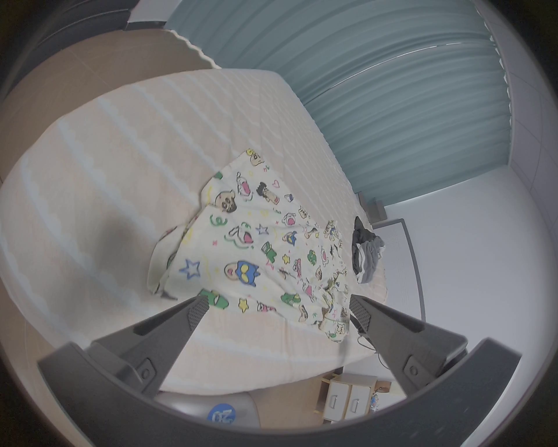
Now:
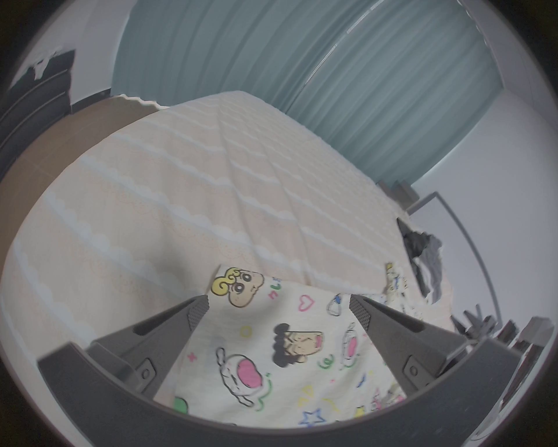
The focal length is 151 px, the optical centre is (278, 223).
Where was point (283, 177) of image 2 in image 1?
[284, 140]
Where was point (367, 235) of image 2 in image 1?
[323, 199]
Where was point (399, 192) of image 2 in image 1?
[372, 208]
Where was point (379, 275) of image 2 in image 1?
[322, 220]
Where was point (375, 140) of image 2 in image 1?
[367, 156]
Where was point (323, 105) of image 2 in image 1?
[336, 111]
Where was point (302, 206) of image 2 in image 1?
[288, 157]
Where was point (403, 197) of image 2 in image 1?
[374, 213]
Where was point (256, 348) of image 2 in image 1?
[252, 182]
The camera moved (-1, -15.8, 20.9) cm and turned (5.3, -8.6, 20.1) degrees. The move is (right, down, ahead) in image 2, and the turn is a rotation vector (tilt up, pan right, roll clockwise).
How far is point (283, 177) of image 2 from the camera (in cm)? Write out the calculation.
In image 1: (284, 140)
Lens distortion: too large to triangulate
Depth ≈ 32.4 cm
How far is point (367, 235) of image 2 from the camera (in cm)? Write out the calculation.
In image 1: (323, 199)
Lens distortion: too large to triangulate
Depth ≈ 40.2 cm
